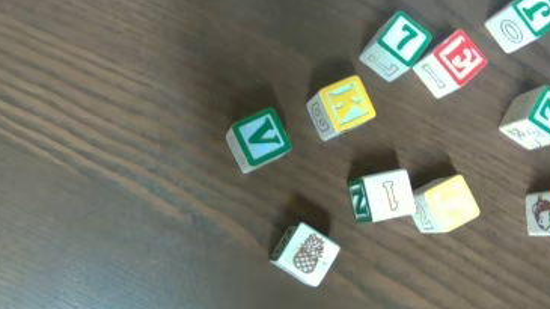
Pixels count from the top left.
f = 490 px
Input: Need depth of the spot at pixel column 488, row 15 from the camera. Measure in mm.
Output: 398 millimeters or so.
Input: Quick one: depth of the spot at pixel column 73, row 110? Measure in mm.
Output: I'd say 317 millimeters.
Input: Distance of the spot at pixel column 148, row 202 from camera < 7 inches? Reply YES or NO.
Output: NO
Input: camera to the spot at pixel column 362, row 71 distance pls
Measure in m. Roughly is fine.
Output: Estimated at 0.37 meters.
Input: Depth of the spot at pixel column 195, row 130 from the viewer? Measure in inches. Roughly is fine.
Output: Around 13 inches.
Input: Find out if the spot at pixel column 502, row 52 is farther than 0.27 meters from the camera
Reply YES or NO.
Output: YES
